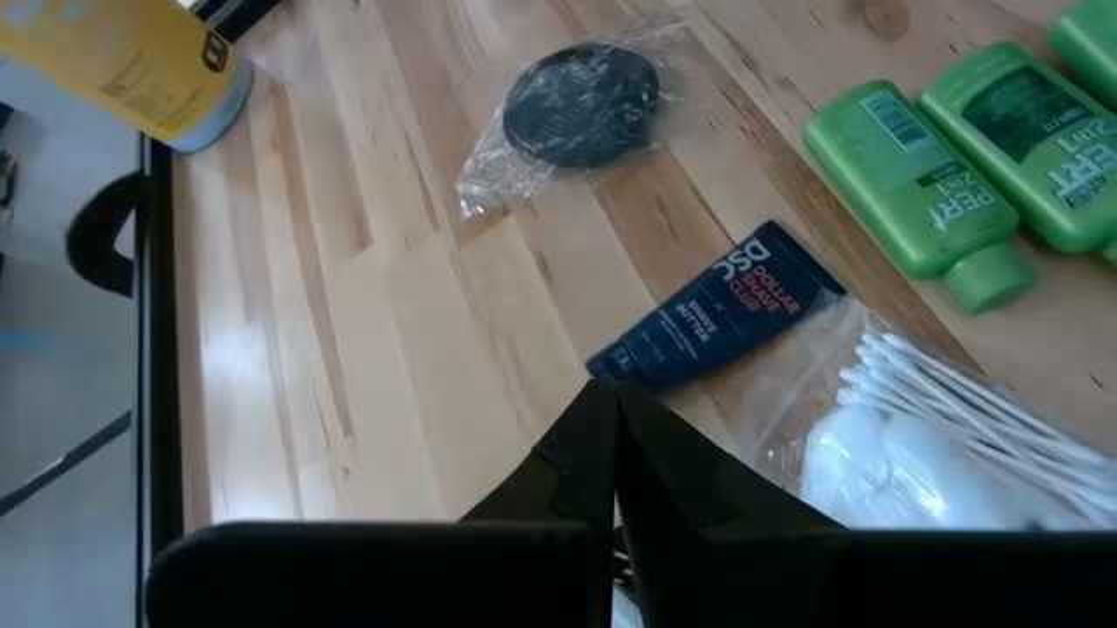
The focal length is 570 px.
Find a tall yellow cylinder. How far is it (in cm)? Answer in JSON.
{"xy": [126, 51], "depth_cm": 41.5}
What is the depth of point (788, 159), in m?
0.25
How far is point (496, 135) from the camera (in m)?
0.34
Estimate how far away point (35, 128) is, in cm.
330.8
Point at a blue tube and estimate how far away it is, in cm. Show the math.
Location: (765, 286)
Opposite edges: (684, 288), (737, 357)
Apparent span = √((737 - 684)² + (357 - 288)²) = 87 px
Actual span ≈ 3.5 cm
Distance = focal length · actual span / apparent span = 570 · 3.5 / 87 = 22.9 cm
